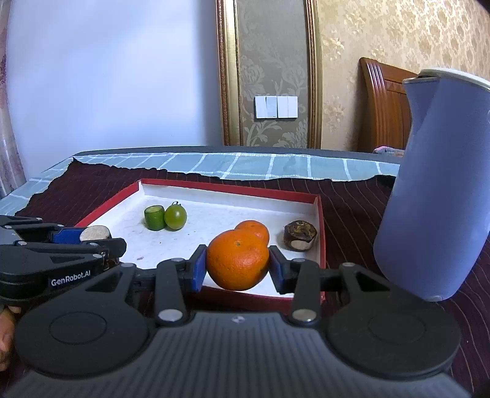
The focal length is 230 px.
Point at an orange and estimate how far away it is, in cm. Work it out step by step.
Position in the image: (237, 256)
Endpoints: (206, 257), (267, 262)
Size in pixels = √((267 - 206)² + (262 - 257)²) = 61 px
Real size ≈ 3.5 cm
Distance from the camera = focal length · real size / size in pixels = 230 · 3.5 / 61 = 13.2 cm
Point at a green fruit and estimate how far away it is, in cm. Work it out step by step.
Position in the image: (176, 216)
Endpoints: (167, 208), (183, 225)
Size in pixels = √((183 - 167)² + (225 - 208)²) = 23 px
Real size ≈ 3.3 cm
Distance from the camera = focal length · real size / size in pixels = 230 · 3.3 / 23 = 33.0 cm
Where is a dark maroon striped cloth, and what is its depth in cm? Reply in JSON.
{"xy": [354, 205], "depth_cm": 34.6}
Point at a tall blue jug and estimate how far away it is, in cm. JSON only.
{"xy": [424, 224], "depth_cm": 16.1}
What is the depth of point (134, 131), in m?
0.948
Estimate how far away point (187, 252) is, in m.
0.272
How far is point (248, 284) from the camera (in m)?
0.119
